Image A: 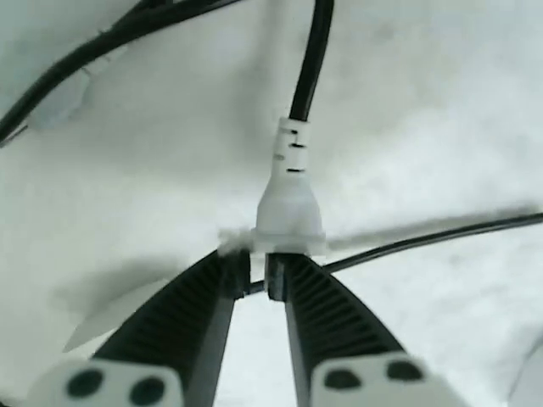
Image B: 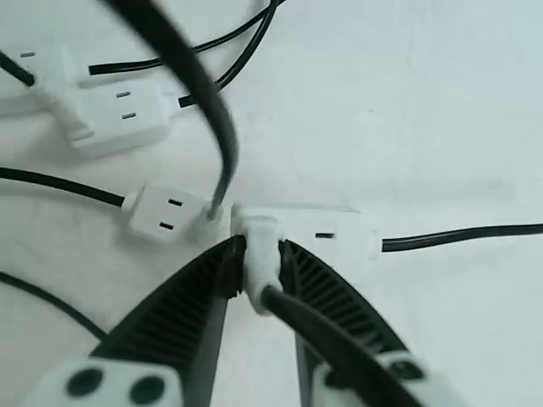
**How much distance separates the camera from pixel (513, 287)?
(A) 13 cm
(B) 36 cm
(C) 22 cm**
(C) 22 cm

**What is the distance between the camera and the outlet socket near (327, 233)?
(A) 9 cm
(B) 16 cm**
(B) 16 cm

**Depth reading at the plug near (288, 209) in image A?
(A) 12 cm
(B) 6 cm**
(A) 12 cm

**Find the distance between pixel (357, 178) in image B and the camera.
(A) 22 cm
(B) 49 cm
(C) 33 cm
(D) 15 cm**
(A) 22 cm

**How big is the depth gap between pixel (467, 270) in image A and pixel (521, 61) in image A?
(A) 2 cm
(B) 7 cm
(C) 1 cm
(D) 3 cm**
(D) 3 cm

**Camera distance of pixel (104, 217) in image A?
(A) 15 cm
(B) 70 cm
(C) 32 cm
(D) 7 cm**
(A) 15 cm

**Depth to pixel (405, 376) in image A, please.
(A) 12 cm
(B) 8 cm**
(B) 8 cm

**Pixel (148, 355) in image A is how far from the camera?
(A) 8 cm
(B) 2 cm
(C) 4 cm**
(A) 8 cm

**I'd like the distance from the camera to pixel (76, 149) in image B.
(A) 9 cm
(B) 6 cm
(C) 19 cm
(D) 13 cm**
(C) 19 cm

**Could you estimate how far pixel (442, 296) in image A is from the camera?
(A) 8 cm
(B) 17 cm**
(B) 17 cm

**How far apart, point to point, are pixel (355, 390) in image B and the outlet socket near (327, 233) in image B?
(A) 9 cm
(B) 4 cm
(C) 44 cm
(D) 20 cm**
(A) 9 cm

